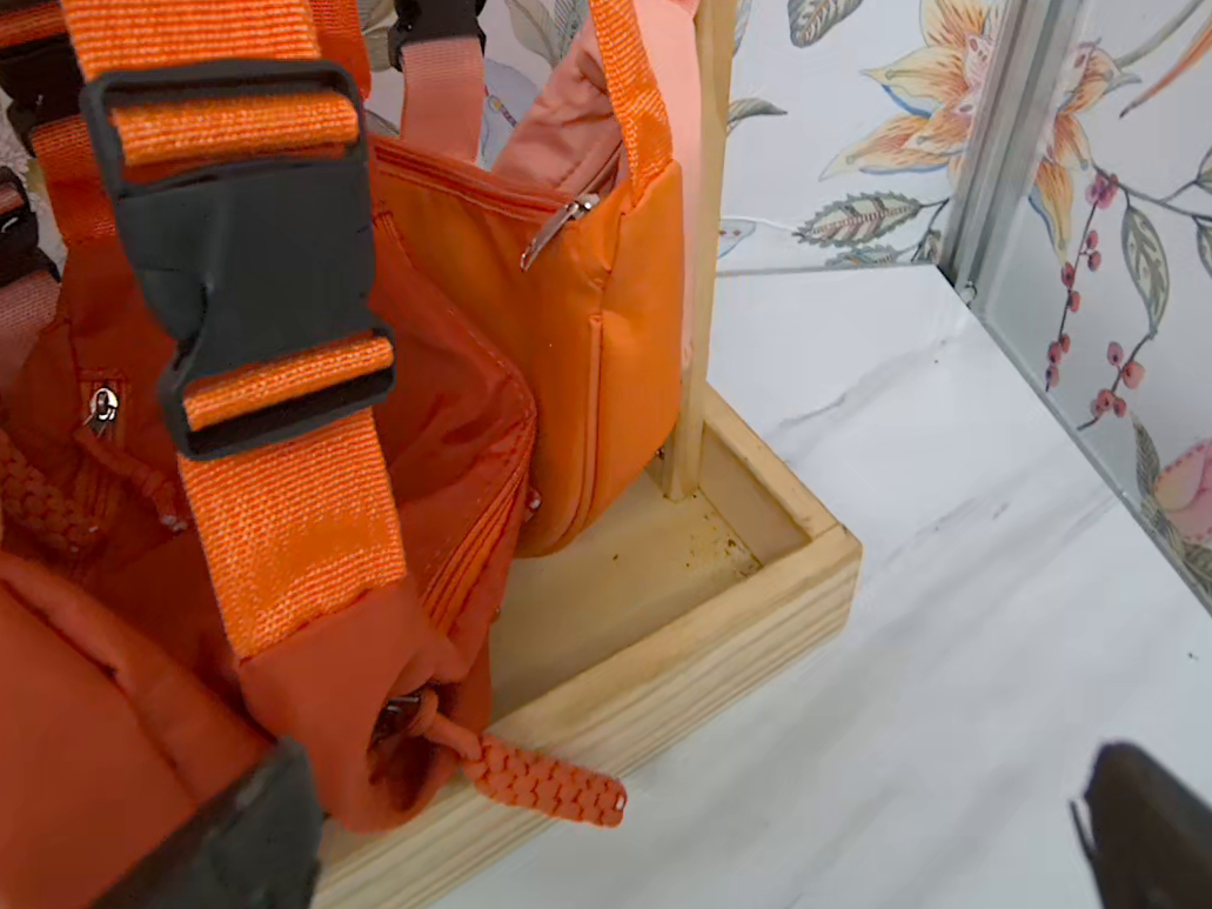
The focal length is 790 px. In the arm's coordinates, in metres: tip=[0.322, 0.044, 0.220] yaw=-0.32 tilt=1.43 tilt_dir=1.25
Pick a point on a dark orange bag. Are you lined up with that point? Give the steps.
Dark orange bag: pixel (452, 449)
Where the gripper would land if lowered straight down: below the picture
Error right in the picture ~ -0.092 m
Error up in the picture ~ 0.176 m
Picture right, in the arm's axes = (cos(yaw), sin(yaw)) = (cos(-0.32), sin(-0.32)) = (0.949, -0.315)
Picture up, in the arm's axes = (-sin(yaw), cos(yaw)) = (0.315, 0.949)
Move = error right * picture right + error up * picture up = -0.092 * (0.949, -0.315) + 0.176 * (0.315, 0.949) = (-0.032, 0.196) m
Goal = tip + move = (0.322, 0.044) + (-0.032, 0.196) = (0.290, 0.240) m
Length of the move = sqrt((-0.032)**2 + 0.196**2) = 0.199 m
Lined up (within 0.02 m)? 0.199 >= 0.02, so no
